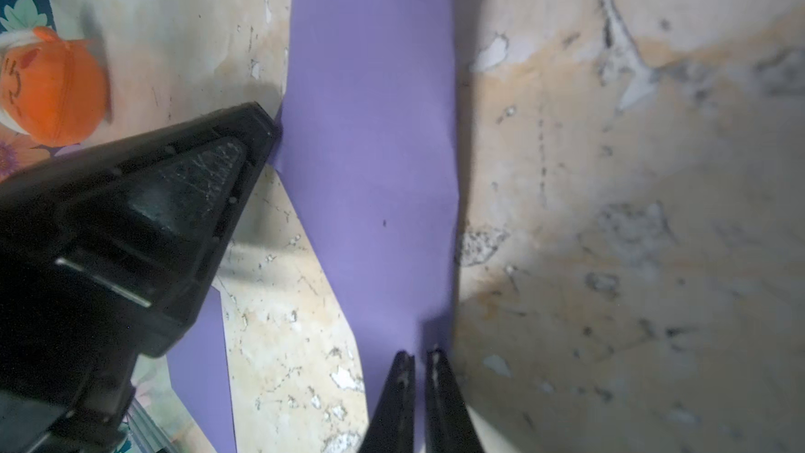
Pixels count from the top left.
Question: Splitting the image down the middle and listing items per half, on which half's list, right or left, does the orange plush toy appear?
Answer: left

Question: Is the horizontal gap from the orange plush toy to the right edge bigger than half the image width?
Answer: yes

